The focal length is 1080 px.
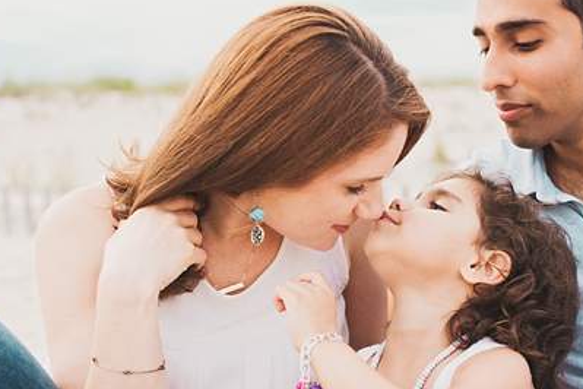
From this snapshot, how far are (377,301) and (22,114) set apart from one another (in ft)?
58.6

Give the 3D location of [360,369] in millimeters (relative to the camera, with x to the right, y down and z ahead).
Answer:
(142, 360, 2221)

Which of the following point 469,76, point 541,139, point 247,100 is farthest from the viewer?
point 469,76

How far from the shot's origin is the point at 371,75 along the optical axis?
2435 mm

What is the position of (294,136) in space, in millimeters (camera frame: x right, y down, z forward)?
(6, -127, 2380)

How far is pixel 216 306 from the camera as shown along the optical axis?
98.7 inches

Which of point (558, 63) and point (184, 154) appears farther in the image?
point (558, 63)

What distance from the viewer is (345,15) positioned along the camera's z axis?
247 cm

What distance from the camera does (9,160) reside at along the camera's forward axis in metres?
17.1

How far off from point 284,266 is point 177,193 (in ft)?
1.02

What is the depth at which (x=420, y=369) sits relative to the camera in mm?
2473

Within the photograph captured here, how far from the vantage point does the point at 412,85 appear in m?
2.54

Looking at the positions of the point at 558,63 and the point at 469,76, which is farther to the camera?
the point at 469,76

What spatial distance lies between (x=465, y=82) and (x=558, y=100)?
18.2m

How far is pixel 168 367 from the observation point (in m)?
2.46

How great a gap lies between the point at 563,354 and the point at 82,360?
1.14 metres

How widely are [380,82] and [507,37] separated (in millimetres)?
892

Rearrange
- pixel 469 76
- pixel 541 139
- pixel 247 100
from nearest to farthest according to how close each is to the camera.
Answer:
pixel 247 100, pixel 541 139, pixel 469 76

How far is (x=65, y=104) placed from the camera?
20.4 m

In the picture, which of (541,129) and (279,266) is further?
(541,129)

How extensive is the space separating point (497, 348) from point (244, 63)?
2.75 ft

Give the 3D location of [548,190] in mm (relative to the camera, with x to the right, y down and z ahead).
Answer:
(710, -10, 2989)

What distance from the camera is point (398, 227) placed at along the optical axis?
99.2 inches
